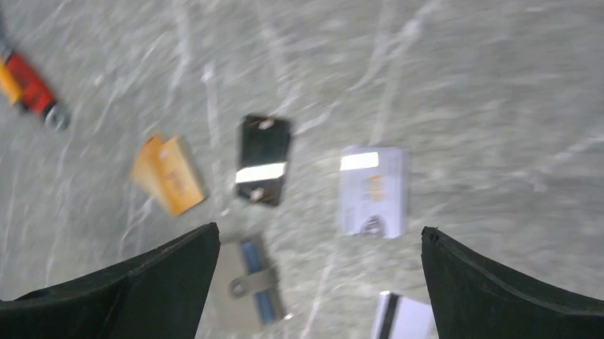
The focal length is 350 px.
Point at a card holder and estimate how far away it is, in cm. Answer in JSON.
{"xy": [248, 302], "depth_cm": 39.2}
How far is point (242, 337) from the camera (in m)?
0.421
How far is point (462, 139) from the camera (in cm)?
32.0
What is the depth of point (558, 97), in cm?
29.2
